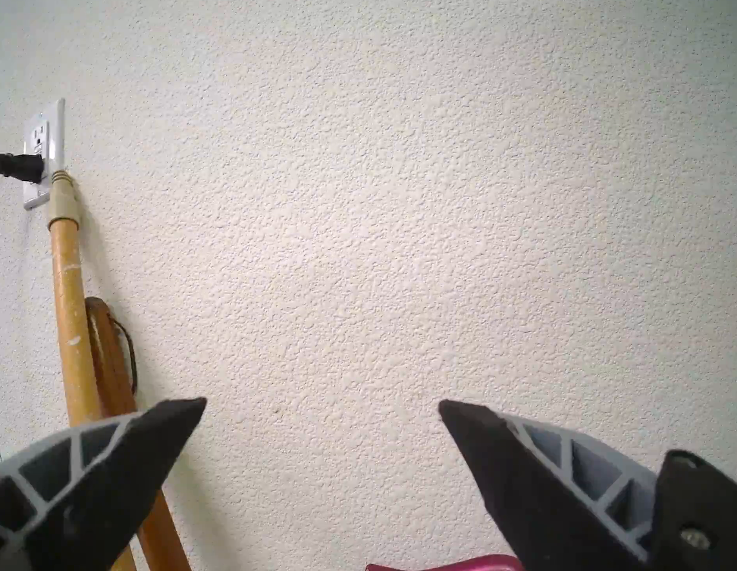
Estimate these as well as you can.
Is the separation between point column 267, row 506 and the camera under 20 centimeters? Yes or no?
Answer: no
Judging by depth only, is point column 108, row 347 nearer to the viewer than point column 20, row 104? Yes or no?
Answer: yes
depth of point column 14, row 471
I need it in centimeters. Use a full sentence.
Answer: The z-distance from the camera to point column 14, row 471 is 5.2 centimeters.
